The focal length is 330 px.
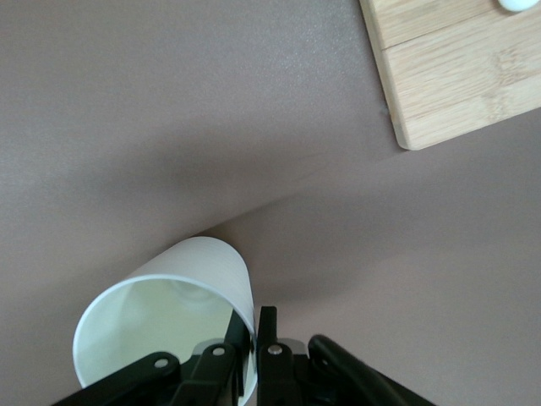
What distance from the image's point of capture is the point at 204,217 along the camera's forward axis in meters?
0.201

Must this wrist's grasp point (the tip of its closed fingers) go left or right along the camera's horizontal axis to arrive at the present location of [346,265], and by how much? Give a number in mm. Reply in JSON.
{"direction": "right", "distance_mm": 59}

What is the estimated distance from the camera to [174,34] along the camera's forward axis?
0.565ft

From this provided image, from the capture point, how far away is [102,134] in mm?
186

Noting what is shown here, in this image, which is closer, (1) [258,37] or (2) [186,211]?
(1) [258,37]

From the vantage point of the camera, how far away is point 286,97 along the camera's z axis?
18.2 centimetres

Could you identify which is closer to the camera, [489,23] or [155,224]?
[489,23]

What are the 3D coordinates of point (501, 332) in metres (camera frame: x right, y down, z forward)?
(0.163, 0.091, 0.230)

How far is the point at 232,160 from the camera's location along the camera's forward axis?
19.2cm

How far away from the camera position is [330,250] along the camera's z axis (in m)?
0.209

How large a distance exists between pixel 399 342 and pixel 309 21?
0.706 ft

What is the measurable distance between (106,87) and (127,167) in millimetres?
45

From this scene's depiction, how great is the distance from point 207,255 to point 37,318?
146 mm

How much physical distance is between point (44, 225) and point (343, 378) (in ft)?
0.640

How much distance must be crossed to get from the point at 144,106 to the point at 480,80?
7.04 inches

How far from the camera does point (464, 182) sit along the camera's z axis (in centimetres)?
19.8

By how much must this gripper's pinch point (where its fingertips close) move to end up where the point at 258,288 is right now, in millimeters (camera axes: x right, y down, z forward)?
(2, -4, 52)

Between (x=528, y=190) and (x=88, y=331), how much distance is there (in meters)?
0.251

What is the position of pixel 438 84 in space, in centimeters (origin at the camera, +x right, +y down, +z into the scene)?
(8.5, -6.2, 16.6)

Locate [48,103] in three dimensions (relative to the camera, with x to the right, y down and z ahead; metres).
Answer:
(-0.124, -0.056, 0.180)

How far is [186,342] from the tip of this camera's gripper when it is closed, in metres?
0.049

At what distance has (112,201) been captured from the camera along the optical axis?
0.645ft

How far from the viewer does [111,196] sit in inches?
7.71

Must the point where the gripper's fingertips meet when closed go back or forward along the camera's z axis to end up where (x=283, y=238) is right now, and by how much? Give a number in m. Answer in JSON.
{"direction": "forward", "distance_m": 0.042}
